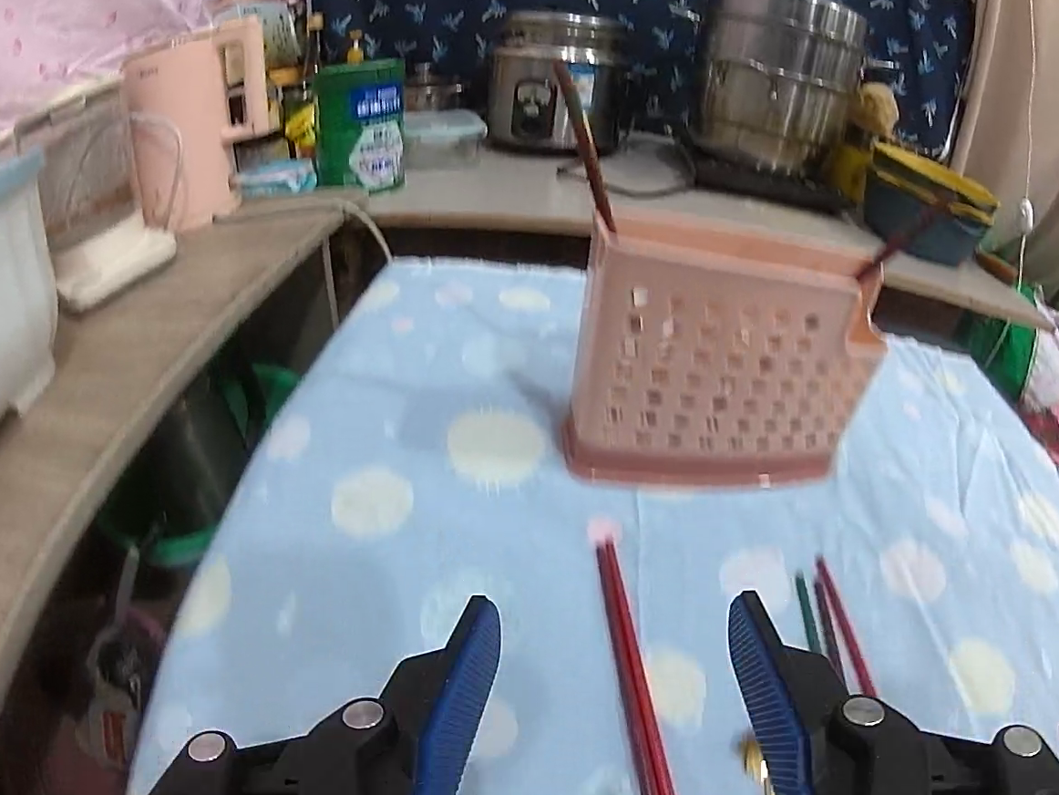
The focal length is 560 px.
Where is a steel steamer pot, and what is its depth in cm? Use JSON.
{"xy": [783, 76], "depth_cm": 66.1}
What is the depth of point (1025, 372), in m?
0.829
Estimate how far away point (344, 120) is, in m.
0.552
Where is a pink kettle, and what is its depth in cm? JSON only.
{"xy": [191, 120], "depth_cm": 40.7}
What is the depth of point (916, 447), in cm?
41.4
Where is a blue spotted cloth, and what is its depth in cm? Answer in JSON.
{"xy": [391, 504], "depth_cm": 29.7}
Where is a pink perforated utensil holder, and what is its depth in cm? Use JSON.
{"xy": [715, 362], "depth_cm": 28.7}
